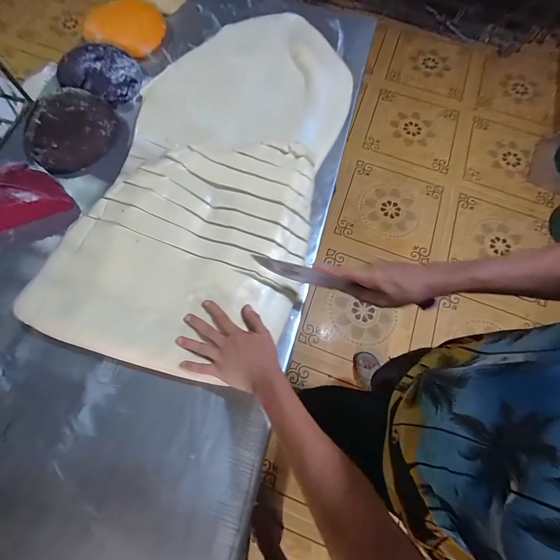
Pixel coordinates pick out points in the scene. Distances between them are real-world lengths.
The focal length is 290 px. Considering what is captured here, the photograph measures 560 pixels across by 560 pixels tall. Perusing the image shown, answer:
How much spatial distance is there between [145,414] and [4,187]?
536 mm

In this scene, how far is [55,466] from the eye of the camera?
0.479 meters

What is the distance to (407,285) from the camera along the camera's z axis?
17.77 inches

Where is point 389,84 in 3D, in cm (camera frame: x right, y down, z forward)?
(65.8, -119.8, 177.1)

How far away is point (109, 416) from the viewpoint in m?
0.520

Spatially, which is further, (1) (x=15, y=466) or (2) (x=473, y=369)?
(1) (x=15, y=466)

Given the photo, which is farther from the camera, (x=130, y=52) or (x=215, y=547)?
(x=130, y=52)

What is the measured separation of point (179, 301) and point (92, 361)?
198 mm

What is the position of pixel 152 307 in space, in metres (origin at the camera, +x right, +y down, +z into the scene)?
(-0.251, 0.052, 0.556)

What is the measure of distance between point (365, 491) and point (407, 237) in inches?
54.98

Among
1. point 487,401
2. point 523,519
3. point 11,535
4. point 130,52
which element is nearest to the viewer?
point 523,519

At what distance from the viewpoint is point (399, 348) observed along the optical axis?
1356mm

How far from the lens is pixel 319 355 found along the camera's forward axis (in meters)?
1.369

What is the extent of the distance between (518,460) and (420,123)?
189.2 cm

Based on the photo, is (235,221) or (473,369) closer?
(473,369)

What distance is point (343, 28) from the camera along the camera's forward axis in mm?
799

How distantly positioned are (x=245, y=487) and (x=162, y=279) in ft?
1.305

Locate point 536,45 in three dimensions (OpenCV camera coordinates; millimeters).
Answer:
(1498, -1392, 1766)

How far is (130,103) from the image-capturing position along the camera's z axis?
2.293 ft

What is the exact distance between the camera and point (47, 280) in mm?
532

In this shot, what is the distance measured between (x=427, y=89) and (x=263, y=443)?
6.965ft

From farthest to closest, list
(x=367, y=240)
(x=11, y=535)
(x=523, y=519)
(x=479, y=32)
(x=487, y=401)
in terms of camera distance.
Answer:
(x=479, y=32) > (x=367, y=240) > (x=11, y=535) > (x=487, y=401) > (x=523, y=519)

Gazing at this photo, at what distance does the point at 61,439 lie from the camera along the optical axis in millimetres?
492
